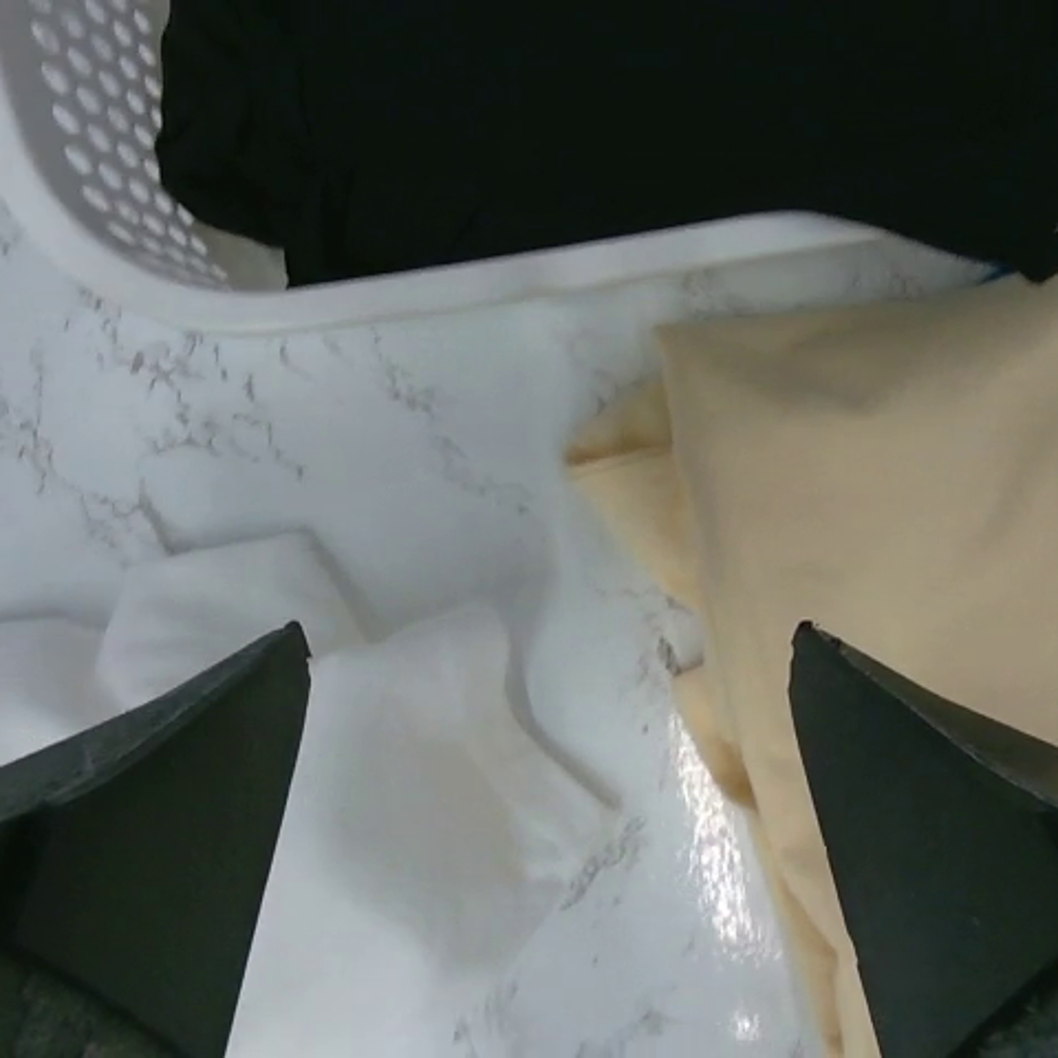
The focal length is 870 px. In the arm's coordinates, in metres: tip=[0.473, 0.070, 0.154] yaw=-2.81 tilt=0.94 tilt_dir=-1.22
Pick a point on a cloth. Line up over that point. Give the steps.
Cloth: pixel (369, 137)
Spot straight below the gripper: (563, 624)
Offset right in the picture ≈ -0.053 m
Offset up in the picture ≈ 0.141 m
Picture right, in the arm's axes = (cos(yaw), sin(yaw)) = (cos(-2.81), sin(-2.81)) = (-0.946, -0.326)
Picture up, in the arm's axes = (-sin(yaw), cos(yaw)) = (0.326, -0.946)
Move = offset right * picture right + offset up * picture up = -0.053 * (-0.946, -0.326) + 0.141 * (0.326, -0.946) = (0.096, -0.116) m
New position = tip + move = (0.473, 0.070) + (0.096, -0.116) = (0.569, -0.046) m
Distance to move = sqrt(0.096^2 + (-0.116)^2) = 0.151 m
Lined up already (within 0.02 m)? 0.151 >= 0.02, so no
